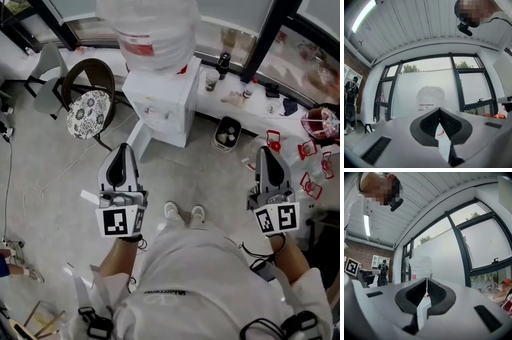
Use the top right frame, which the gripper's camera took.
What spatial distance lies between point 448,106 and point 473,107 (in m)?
0.491

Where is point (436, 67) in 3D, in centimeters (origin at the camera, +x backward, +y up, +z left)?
(-127.3, 41.6, -21.2)

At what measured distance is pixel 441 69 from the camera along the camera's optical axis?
121.7cm

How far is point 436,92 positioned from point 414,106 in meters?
0.831

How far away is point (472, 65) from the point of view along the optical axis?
1.045m

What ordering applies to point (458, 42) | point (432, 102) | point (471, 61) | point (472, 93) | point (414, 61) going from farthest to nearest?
1. point (414, 61)
2. point (471, 61)
3. point (458, 42)
4. point (472, 93)
5. point (432, 102)

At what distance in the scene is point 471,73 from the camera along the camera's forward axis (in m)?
0.920

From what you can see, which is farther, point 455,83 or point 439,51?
point 439,51

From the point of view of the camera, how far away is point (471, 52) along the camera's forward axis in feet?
3.539

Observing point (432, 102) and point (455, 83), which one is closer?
point (432, 102)

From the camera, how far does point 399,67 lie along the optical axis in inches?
61.87

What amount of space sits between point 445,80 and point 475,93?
2.371 feet

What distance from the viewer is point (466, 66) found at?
1.086 meters

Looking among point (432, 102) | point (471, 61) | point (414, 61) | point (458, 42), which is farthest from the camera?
point (414, 61)

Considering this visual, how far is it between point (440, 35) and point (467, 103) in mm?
1808

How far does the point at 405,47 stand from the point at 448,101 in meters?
1.823

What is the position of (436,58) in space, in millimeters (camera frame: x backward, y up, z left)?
(-1420, 758, -235)

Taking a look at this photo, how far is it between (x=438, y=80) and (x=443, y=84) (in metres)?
0.167

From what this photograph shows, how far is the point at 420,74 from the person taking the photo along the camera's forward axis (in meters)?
1.314

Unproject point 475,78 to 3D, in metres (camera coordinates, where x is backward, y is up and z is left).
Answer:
(-0.859, 0.133, -1.082)

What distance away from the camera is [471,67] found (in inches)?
40.74

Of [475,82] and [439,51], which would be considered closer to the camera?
[475,82]

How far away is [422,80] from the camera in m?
1.220
